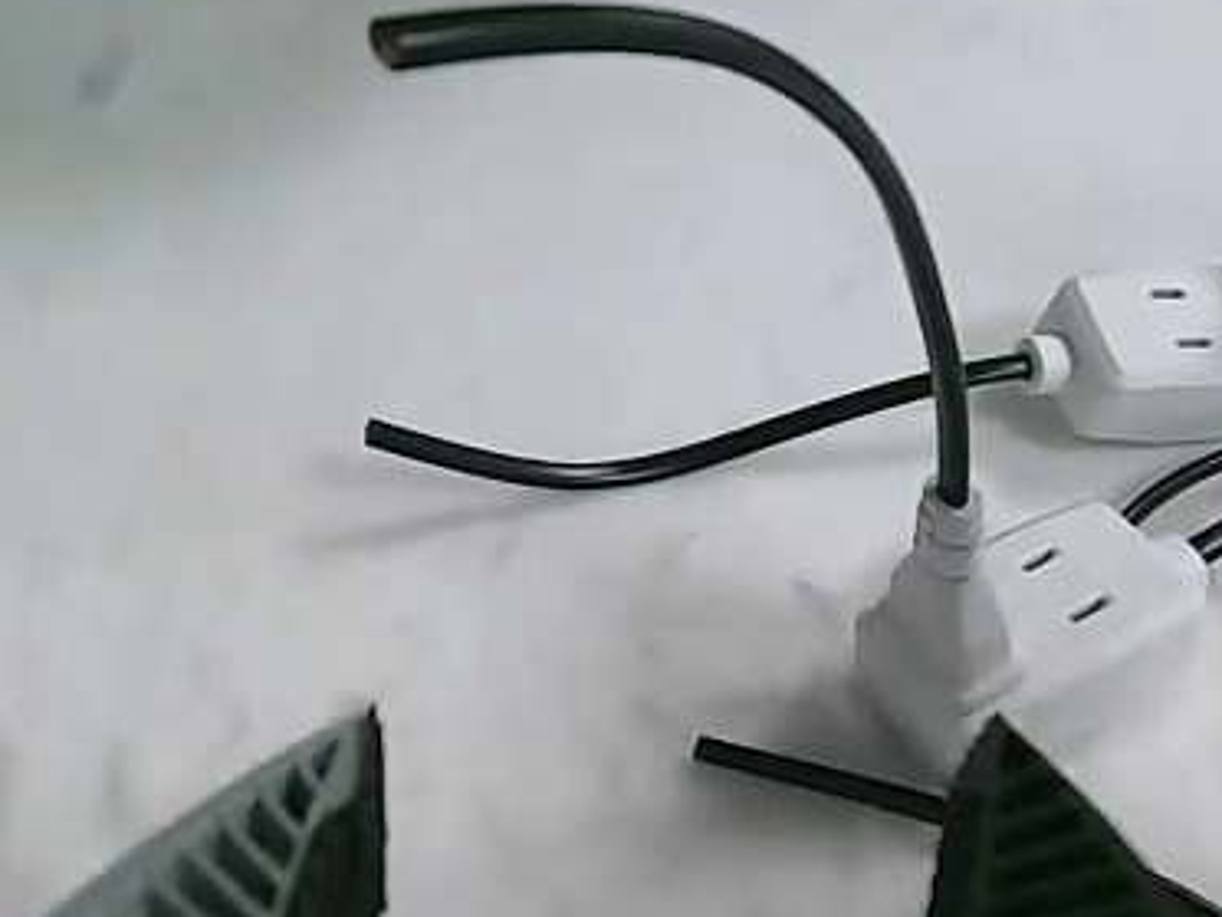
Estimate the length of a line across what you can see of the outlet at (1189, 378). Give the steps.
True span: about 3.1 cm
Endpoints: (1184, 271), (1193, 438)
Span in pixels = sqrt((1193 - 1184)^2 + (438 - 271)^2) = 167 px
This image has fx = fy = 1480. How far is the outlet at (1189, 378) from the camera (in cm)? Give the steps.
Depth = focal length * true span / span in pixels = 1480 * 3.1 / 167 = 27.5 cm
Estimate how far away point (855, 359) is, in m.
0.297
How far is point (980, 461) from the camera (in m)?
0.279
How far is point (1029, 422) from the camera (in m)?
0.285
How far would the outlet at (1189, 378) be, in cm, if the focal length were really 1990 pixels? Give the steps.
Depth = focal length * true span / span in pixels = 1990 * 3.1 / 167 = 36.9 cm
